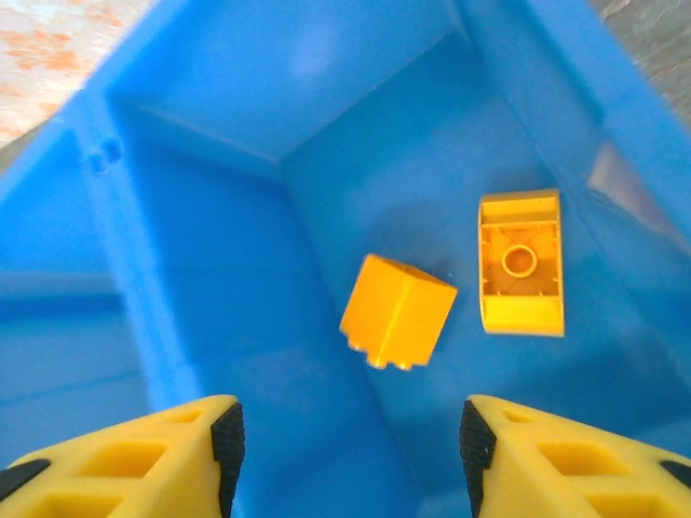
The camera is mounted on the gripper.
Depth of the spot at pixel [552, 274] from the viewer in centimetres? Estimated at 16.8 centimetres.
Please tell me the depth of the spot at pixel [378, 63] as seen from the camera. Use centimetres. I'd say 21.4 centimetres.
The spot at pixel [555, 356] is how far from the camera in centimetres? Depth: 18.4 centimetres.
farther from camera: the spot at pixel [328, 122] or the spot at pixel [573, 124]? It would be the spot at pixel [328, 122].
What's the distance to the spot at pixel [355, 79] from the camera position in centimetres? Its depth is about 21.8 centimetres.
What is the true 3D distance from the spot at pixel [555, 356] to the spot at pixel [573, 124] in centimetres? Best guess: 11.0 centimetres.
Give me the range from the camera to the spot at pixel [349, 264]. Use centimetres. 23.3 centimetres.
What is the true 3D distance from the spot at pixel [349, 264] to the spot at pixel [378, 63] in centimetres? Straight line: 10.6 centimetres.
